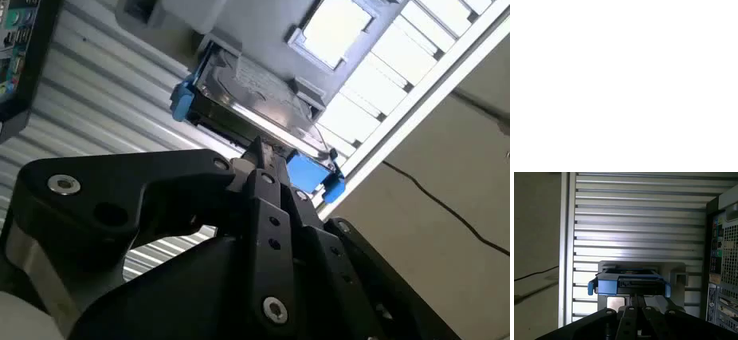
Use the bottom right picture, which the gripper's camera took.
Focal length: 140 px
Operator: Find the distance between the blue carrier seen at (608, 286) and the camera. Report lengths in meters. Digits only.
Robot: 0.188
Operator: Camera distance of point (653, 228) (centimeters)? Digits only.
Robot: 34.0
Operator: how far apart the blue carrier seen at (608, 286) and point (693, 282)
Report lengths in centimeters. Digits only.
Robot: 24.9
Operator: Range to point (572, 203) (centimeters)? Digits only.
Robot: 34.4
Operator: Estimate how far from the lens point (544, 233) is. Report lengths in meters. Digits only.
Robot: 1.157
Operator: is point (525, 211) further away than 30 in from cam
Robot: yes
